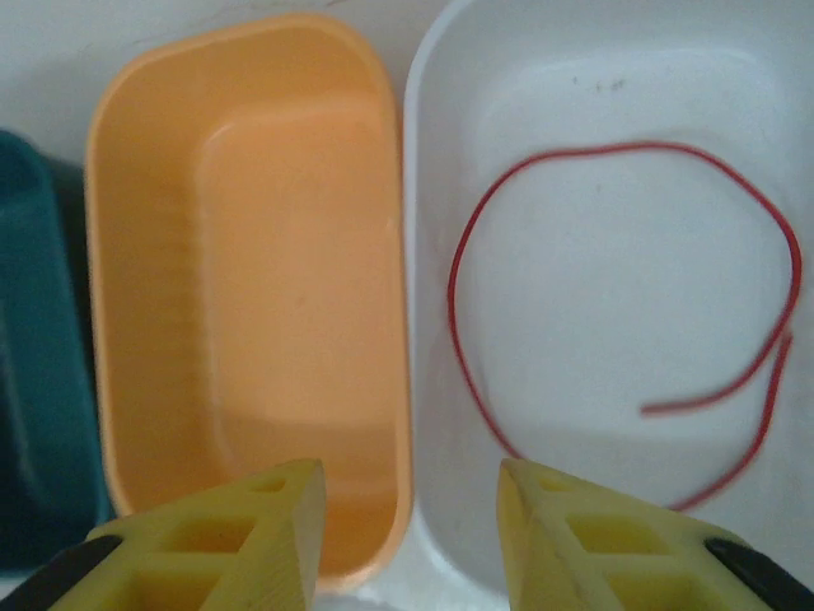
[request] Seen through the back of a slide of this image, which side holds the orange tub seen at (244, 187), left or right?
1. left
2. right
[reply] 2.
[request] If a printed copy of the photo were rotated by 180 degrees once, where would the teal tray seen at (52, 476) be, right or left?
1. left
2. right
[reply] 2.
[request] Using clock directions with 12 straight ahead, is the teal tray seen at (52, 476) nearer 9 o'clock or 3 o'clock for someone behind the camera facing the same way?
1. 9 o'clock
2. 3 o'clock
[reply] 1.
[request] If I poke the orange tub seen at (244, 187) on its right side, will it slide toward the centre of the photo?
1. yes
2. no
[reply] 2.
